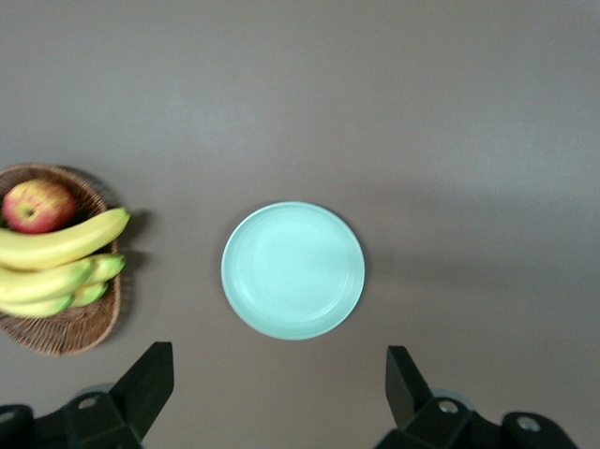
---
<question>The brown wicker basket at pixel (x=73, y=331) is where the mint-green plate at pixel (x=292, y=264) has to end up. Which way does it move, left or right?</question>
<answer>Left.</answer>
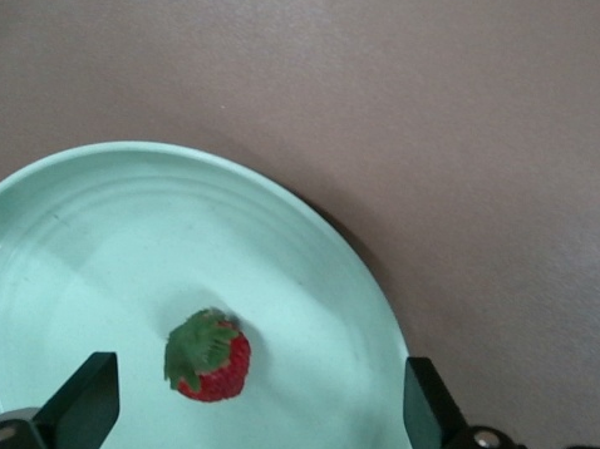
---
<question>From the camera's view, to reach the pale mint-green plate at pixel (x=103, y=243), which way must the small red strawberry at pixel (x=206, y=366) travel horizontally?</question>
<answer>Left.</answer>
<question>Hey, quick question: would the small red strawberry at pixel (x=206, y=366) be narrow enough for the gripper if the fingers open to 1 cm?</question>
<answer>No.</answer>
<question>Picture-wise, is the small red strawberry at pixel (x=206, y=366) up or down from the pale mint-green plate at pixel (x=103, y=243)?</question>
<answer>Down.</answer>
